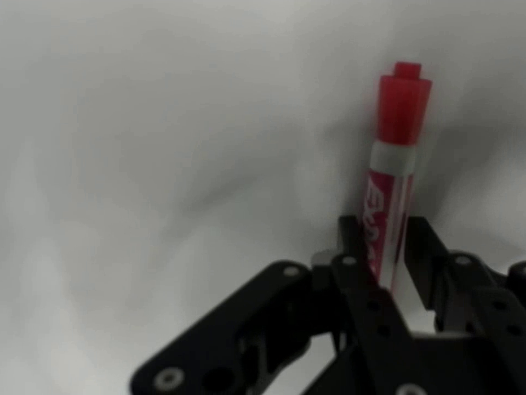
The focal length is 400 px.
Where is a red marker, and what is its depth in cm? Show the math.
Location: (404, 88)
Edges: (369, 170), (413, 177)
Size in the image = sqrt((413 - 369)^2 + (177 - 170)^2) = 45 px
Physical size: about 1.5 cm
Depth = focal length * physical size / size in the image = 400 * 1.5 / 45 = 13.3 cm
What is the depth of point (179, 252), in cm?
16.6
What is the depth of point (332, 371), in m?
0.086
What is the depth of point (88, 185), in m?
0.153
